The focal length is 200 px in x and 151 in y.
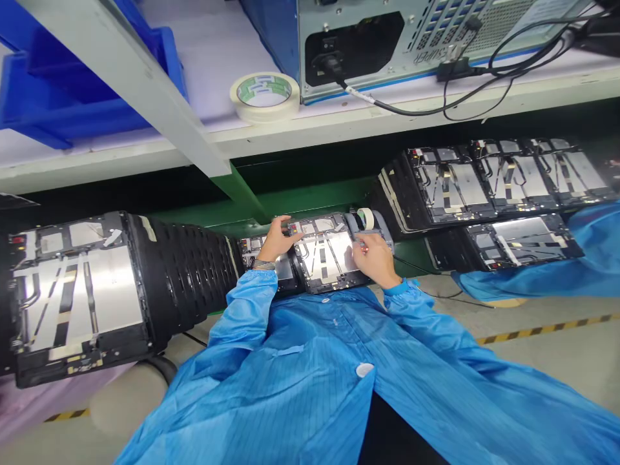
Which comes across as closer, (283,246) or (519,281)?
(283,246)

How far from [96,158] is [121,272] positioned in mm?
231

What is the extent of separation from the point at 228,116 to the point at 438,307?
1733 millimetres

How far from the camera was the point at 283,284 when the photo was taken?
62.1 centimetres

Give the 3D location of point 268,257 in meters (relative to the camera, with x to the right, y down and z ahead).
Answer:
(-0.091, 0.073, 0.436)

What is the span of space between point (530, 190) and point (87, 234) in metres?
0.851

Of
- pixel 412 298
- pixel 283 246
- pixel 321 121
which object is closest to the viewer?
pixel 321 121

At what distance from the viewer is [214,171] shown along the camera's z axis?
0.316 m

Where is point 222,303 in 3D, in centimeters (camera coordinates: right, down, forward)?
(-18.5, 19.8, 41.6)

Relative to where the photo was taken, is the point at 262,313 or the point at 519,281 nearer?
the point at 262,313

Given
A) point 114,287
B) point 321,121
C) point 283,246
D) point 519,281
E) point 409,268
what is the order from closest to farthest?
point 114,287
point 321,121
point 283,246
point 409,268
point 519,281

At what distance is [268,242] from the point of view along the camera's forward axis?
0.462m

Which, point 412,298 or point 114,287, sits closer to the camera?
point 114,287

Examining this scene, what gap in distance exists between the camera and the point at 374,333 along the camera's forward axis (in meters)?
0.283

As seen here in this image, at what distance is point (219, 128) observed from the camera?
29.9cm

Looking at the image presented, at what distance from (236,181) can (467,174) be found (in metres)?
0.510

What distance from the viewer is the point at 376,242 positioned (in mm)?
437

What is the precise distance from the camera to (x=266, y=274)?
16.65 inches

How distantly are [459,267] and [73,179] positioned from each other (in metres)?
0.893

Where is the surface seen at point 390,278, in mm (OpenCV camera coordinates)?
(156, 120, 402)

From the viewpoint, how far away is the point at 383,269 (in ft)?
1.337

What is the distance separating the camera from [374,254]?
0.422 m

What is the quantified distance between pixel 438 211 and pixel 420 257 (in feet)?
1.130
